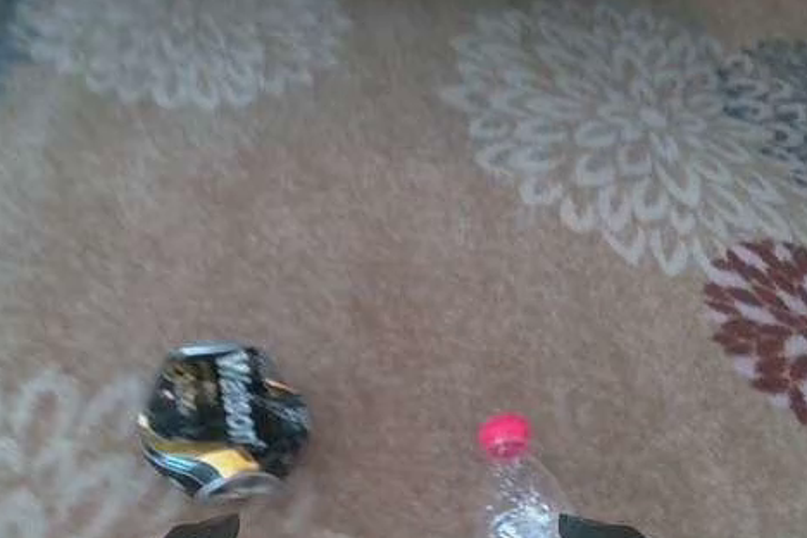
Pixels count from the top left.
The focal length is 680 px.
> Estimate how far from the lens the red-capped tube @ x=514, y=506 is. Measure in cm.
42.9
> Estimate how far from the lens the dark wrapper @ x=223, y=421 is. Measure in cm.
40.7
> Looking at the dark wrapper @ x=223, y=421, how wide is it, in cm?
9.8
